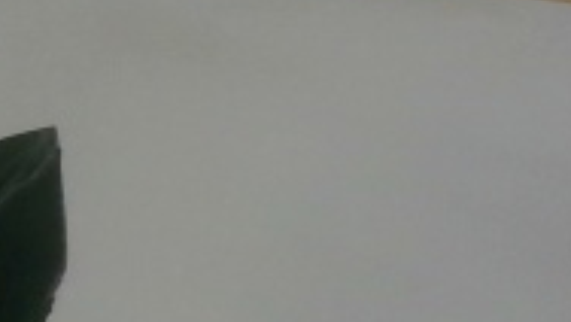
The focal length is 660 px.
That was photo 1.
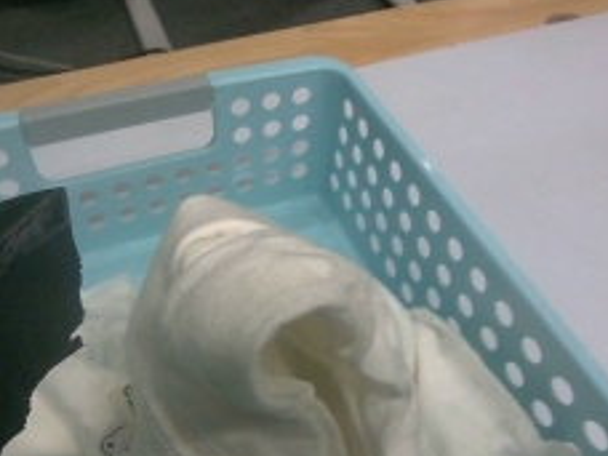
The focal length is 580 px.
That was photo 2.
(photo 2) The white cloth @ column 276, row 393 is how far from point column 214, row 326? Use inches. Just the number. 0.9
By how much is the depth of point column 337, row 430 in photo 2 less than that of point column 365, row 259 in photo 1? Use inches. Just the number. 3.7
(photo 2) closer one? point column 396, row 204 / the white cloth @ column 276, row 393 white cloth @ column 276, row 393
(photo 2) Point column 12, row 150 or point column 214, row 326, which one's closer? point column 214, row 326
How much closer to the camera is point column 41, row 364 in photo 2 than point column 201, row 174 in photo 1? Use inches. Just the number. 7.8
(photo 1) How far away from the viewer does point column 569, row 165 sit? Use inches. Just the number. 11.3
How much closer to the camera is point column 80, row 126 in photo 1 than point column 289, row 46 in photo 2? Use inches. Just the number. 6.6
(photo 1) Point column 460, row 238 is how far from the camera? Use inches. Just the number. 9.9
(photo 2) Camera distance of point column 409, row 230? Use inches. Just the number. 9.6
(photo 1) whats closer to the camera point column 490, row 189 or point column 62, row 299 point column 62, row 299
